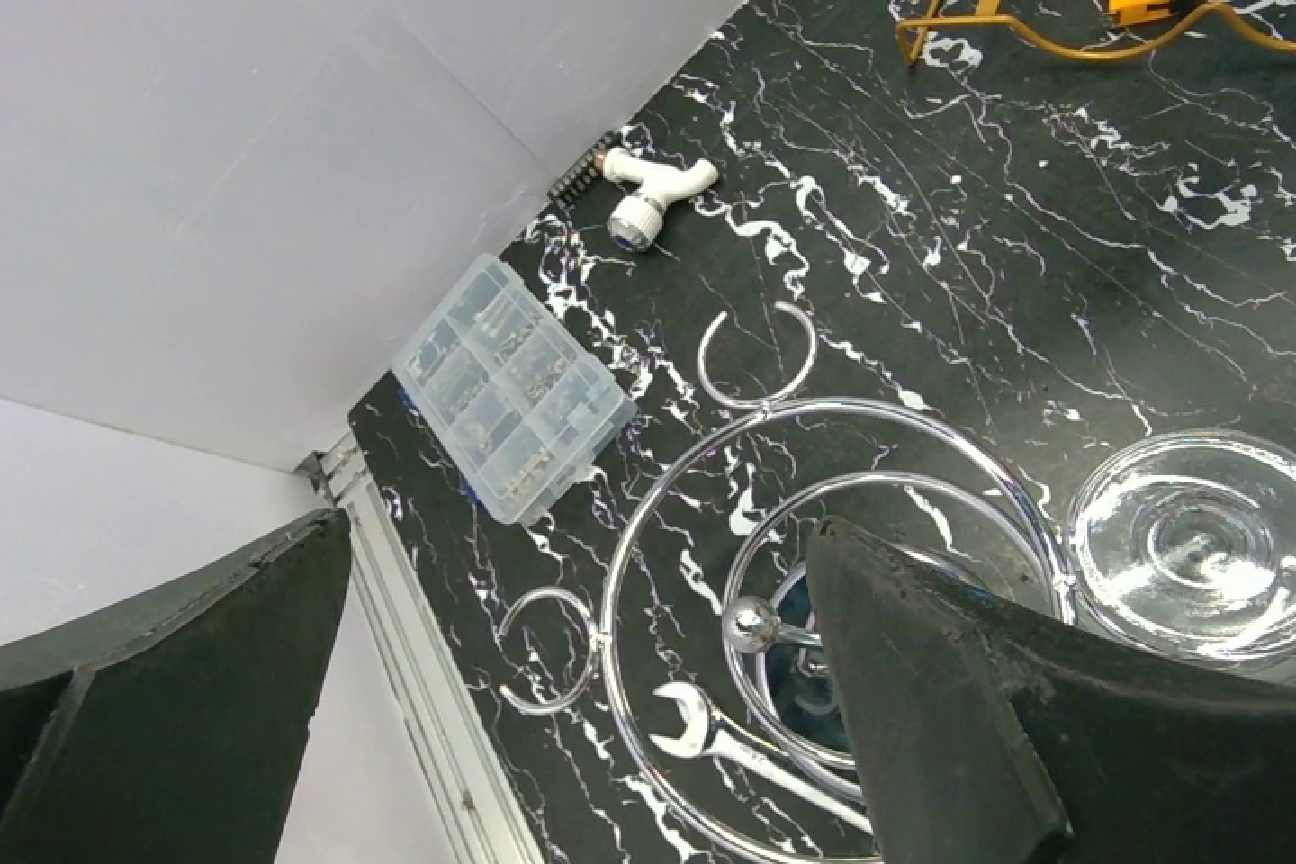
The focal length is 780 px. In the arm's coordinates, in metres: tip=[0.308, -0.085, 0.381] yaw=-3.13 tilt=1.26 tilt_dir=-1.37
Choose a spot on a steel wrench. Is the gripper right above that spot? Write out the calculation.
Steel wrench: pixel (715, 737)
Where the gripper would land: (905, 649)
Error right in the picture ≈ -0.121 m
Error up in the picture ≈ -0.050 m
Picture right, in the arm's axes = (cos(yaw), sin(yaw)) = (cos(-3.13), sin(-3.13)) = (-1.000, -0.012)
Picture up, in the arm's axes = (-sin(yaw), cos(yaw)) = (0.012, -1.000)
Move = error right × picture right + error up × picture up = -0.121 × (-1.000, -0.012) + (-0.050) × (0.012, -1.000) = (0.120, 0.051) m
New position = tip + move = (0.308, -0.085) + (0.120, 0.051) = (0.428, -0.034) m
Distance to move = √(0.120² + 0.051²) = 0.130 m
Lined up (within 0.02 m)? 0.130 ≥ 0.02, so no
